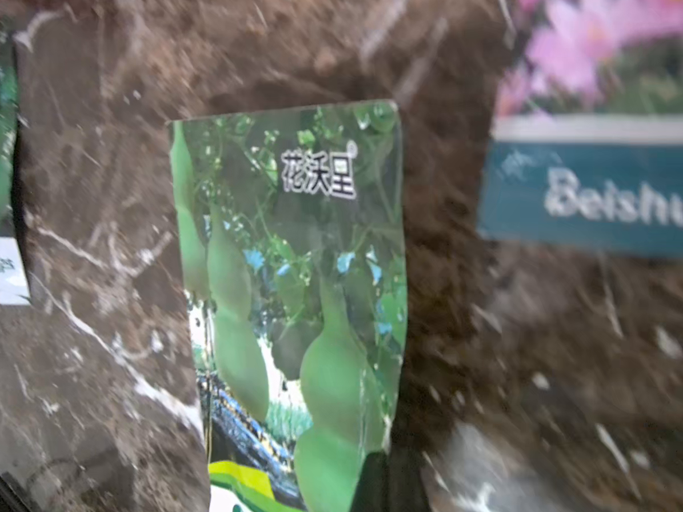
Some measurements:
**Which one's further back, pixel (309, 355) or pixel (592, 306)?**
pixel (309, 355)

**Distance of pixel (551, 14) relative to pixel (309, 355), in cm?**
9.7

**Would you say pixel (572, 240) or pixel (450, 16) is farther from the camera?**
pixel (450, 16)

